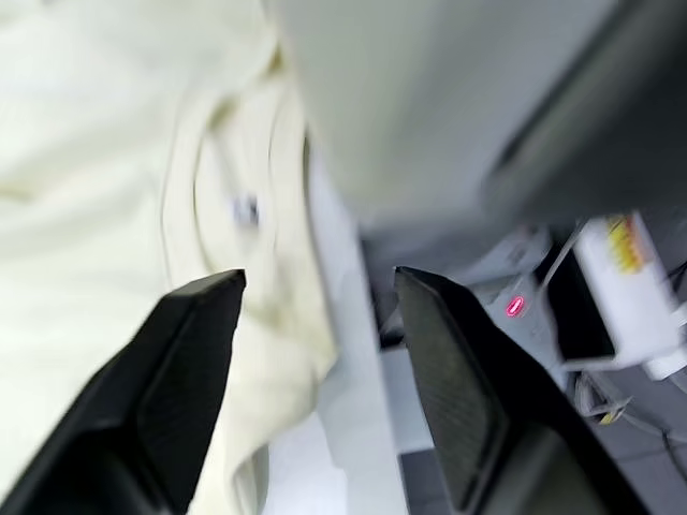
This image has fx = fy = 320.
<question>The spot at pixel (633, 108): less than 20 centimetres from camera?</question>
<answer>yes</answer>
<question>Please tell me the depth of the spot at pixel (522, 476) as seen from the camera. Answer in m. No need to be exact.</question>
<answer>~0.05 metres</answer>
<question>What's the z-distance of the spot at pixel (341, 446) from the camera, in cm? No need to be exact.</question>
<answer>~15 centimetres</answer>
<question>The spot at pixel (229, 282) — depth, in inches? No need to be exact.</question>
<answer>~4 inches</answer>
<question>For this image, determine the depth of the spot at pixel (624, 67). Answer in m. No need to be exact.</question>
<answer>~0.09 metres</answer>
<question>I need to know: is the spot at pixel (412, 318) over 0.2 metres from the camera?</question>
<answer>no</answer>
